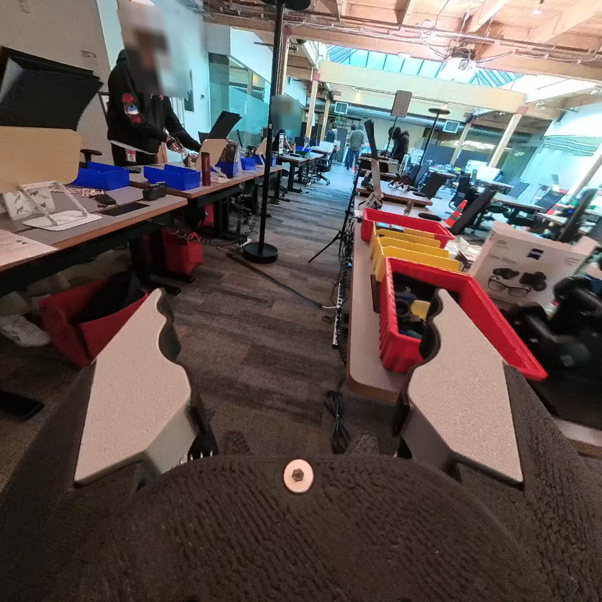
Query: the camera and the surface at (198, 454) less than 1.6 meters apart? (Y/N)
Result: Y
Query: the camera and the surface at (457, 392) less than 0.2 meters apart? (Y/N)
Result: Y
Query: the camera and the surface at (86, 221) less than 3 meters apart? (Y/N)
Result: Y
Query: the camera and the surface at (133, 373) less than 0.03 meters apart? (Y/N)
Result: N
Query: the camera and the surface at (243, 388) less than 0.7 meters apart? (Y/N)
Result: N
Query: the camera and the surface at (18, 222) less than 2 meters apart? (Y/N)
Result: Y
